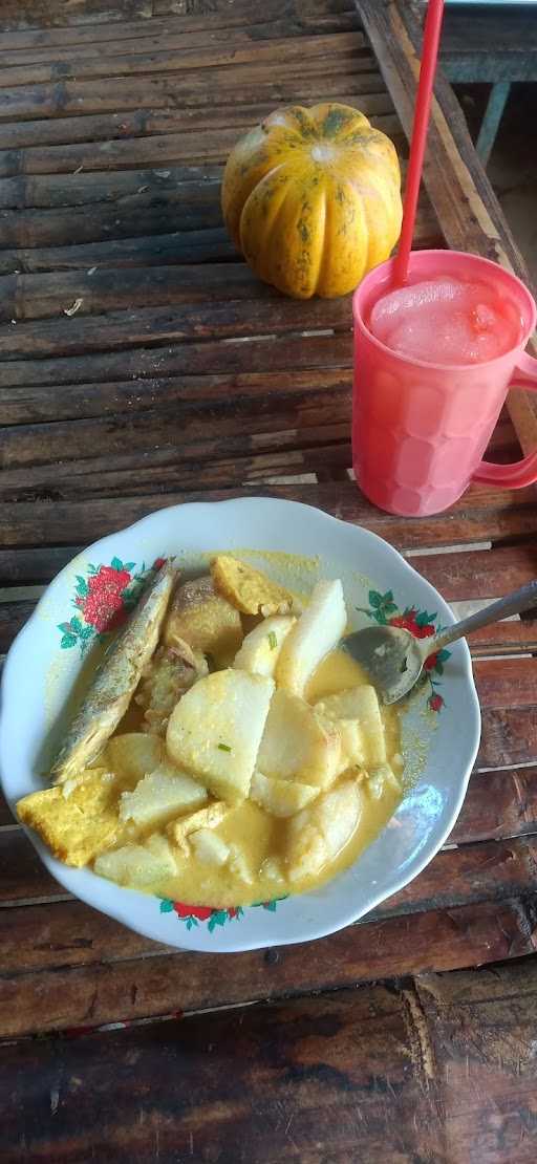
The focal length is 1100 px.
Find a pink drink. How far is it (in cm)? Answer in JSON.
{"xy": [448, 321], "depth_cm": 53.5}
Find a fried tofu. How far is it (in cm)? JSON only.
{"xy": [74, 817], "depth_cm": 46.6}
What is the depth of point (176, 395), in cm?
67.1
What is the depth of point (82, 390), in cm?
67.1
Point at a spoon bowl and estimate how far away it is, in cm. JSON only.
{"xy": [388, 659], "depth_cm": 52.2}
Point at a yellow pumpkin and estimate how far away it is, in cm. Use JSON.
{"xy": [314, 199], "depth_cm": 65.6}
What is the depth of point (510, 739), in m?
0.539
